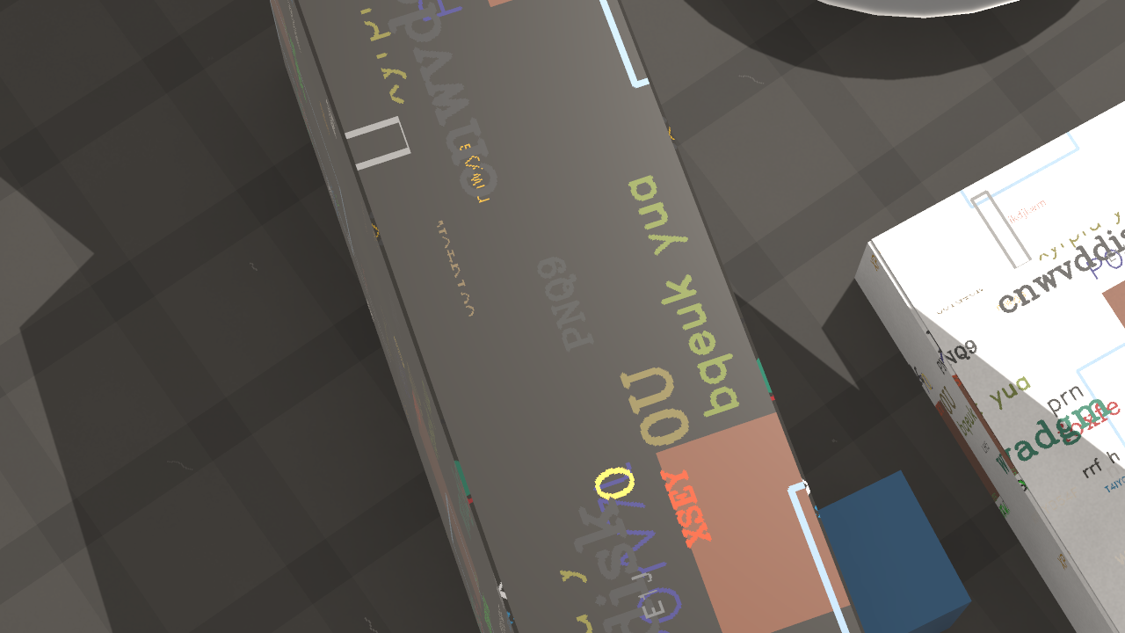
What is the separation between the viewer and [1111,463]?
0.65 m

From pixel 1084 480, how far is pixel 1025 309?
0.04 metres

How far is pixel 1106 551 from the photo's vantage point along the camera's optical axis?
639 millimetres

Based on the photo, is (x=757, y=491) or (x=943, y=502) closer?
(x=757, y=491)

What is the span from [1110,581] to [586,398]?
0.583ft

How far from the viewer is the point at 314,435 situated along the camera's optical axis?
67.6 centimetres

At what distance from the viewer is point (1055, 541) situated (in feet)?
2.10

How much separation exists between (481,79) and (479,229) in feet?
0.10

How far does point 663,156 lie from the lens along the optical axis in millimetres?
535

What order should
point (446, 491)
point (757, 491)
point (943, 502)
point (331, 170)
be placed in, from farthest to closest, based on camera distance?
point (943, 502), point (331, 170), point (446, 491), point (757, 491)

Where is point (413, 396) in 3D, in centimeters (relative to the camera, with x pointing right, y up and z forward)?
(-3.3, -1.8, 60.0)

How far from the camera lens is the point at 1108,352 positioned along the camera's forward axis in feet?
2.14

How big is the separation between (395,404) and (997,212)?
0.16m

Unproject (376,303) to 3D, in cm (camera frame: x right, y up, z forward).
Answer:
(-4.4, 0.3, 63.0)

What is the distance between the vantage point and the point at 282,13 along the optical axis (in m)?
0.62

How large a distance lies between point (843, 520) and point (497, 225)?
14.7cm

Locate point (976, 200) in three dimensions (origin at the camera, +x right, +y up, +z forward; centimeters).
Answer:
(10.2, 2.9, 66.5)

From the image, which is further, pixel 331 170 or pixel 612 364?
pixel 331 170

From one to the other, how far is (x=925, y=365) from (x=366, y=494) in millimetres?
143

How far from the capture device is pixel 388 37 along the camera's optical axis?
0.54 meters

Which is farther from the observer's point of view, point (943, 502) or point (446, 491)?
point (943, 502)

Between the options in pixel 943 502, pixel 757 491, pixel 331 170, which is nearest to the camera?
pixel 757 491

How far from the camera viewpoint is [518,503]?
1.686 feet
